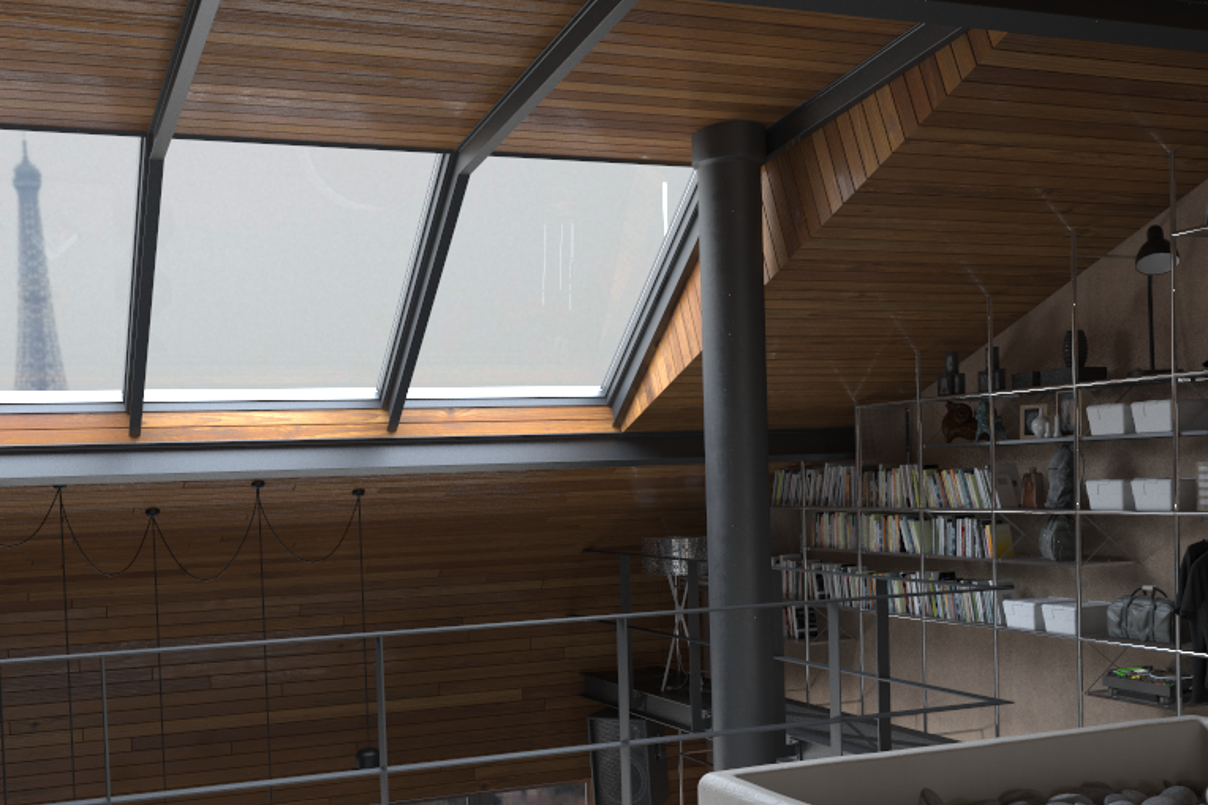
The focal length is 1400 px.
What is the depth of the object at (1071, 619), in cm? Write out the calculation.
Endpoints: (1042, 616), (1107, 620)
Physical span ~ 30.5 cm
Span in pixels = sqrt((1107 - 1042)**2 + (620 - 616)**2) = 65 px
Distance from the camera = focal length * physical span / span in pixels = 1400 * 30.5 / 65 = 656.9 cm
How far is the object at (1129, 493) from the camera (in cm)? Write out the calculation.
Endpoints: (1088, 494), (1173, 494)
Physical span ~ 38.1 cm
Span in pixels = 1173 - 1088 = 85 px
Distance from the camera = focal length * physical span / span in pixels = 1400 * 38.1 / 85 = 627.5 cm
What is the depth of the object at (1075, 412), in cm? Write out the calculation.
Endpoints: (1071, 390), (1071, 436)
Physical span ~ 21.3 cm
Span in pixels = 436 - 390 = 46 px
Distance from the camera = focal length * physical span / span in pixels = 1400 * 21.3 / 46 = 648.3 cm
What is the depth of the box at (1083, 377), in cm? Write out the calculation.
Endpoints: (1041, 378), (1107, 372)
Physical span ~ 31.3 cm
Span in pixels = sqrt((1107 - 1041)**2 + (378 - 372)**2) = 66 px
Distance from the camera = focal length * physical span / span in pixels = 1400 * 31.3 / 66 = 663.9 cm
